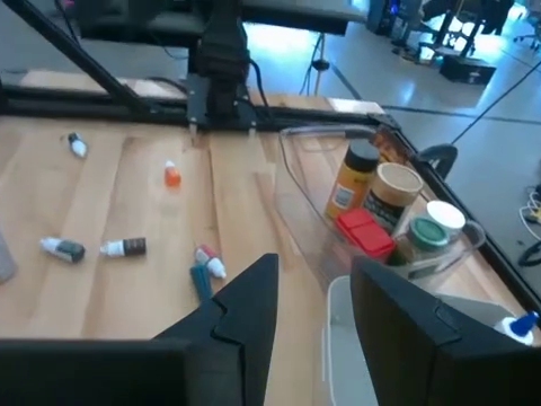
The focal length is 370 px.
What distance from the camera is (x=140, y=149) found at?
0.592 metres

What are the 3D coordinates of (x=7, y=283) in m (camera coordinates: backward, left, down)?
(-0.379, 0.265, 0.082)

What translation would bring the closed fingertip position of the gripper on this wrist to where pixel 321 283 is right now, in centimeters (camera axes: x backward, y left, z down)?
(-33.4, -4.7, 7.9)

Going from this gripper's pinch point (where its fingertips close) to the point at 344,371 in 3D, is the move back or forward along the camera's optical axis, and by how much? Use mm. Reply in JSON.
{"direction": "forward", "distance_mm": 250}

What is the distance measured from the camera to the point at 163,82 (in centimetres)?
77.8

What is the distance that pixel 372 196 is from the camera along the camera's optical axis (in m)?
0.448

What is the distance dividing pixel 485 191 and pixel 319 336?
2.402 m

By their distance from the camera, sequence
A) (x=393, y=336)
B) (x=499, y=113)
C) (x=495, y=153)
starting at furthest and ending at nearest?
(x=499, y=113) → (x=495, y=153) → (x=393, y=336)

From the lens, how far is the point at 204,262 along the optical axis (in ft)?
1.380

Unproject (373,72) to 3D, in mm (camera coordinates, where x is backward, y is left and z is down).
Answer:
(-3764, -1076, -1355)

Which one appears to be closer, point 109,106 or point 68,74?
point 109,106

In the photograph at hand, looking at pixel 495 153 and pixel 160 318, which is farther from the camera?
pixel 495 153

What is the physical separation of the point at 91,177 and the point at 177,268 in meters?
0.204

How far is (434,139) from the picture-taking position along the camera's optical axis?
9.248 feet

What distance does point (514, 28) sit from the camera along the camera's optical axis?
4.997m

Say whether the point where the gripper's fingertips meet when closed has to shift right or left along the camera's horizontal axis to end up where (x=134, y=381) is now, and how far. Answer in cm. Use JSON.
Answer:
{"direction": "left", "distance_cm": 2.9}

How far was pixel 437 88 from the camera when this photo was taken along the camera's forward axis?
3740mm

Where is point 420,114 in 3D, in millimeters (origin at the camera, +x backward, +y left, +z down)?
(-3144, -1320, -775)

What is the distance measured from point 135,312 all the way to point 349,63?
395.4 centimetres

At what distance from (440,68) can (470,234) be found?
4522 mm

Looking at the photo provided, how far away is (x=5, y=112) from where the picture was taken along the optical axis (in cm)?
59.8

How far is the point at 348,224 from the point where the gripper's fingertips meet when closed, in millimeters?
302

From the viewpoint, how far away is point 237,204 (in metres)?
0.527

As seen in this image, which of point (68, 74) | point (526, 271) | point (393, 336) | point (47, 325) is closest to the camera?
point (393, 336)

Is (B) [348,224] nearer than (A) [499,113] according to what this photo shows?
Yes

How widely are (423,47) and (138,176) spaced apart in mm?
4728

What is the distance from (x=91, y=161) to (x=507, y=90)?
438.7cm
